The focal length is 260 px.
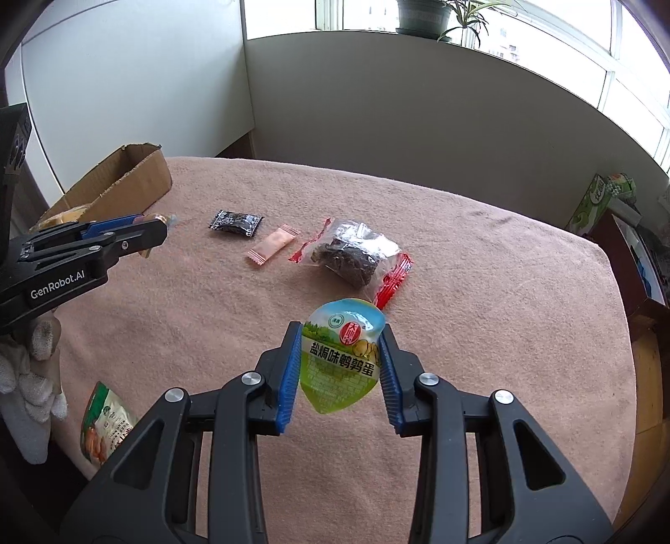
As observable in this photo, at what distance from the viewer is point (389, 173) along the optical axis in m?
0.738

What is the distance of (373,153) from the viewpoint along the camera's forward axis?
0.703 m

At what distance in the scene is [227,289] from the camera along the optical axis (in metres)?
0.195

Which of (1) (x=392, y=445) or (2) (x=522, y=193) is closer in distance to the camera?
(1) (x=392, y=445)

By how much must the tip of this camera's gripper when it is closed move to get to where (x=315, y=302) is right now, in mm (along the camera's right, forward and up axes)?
(-17, 59, 8)

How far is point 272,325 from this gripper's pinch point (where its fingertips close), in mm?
67

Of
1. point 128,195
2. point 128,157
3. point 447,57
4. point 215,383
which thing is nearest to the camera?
point 215,383

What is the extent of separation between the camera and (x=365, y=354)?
9.7cm

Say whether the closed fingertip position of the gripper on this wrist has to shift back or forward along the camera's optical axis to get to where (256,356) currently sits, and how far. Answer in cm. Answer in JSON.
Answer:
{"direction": "forward", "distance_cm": 2.9}

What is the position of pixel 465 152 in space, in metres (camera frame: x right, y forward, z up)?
(0.355, 0.602, 0.309)

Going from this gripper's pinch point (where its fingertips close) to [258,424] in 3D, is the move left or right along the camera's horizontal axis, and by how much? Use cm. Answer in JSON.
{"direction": "left", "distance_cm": 2.4}

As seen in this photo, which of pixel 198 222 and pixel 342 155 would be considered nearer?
pixel 198 222

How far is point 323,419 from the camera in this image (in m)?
0.133

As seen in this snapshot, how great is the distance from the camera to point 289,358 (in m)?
0.087

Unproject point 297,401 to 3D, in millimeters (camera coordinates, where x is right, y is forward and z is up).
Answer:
(-24, 140, -84)

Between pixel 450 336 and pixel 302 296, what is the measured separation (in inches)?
4.49

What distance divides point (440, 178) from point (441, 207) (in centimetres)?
50.8

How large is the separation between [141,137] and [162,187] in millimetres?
255

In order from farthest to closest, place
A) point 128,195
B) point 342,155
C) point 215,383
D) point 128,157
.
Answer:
1. point 342,155
2. point 128,157
3. point 128,195
4. point 215,383

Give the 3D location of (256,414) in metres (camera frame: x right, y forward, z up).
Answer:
(-0.023, 0.063, -0.044)

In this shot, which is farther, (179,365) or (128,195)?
(128,195)

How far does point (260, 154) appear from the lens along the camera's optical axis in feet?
2.703

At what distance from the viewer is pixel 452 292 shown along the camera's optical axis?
0.629 ft

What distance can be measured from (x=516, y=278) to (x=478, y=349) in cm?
8.9

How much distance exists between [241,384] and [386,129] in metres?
0.717

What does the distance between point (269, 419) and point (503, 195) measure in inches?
32.44

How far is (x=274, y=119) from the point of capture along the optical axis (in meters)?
0.707
